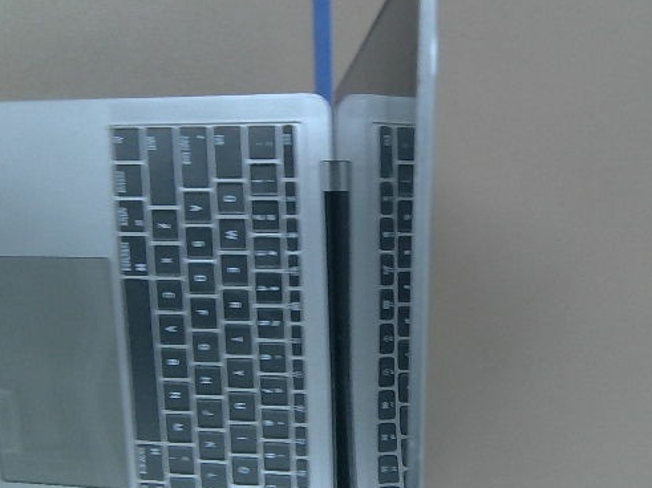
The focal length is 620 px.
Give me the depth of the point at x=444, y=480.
15.2 in.
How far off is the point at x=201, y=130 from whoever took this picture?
13.8 in.
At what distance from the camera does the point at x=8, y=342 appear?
14.3 in.
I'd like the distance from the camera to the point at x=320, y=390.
14.2 in.
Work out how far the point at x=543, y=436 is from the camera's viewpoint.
15.1 in.
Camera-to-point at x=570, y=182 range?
14.4 in.
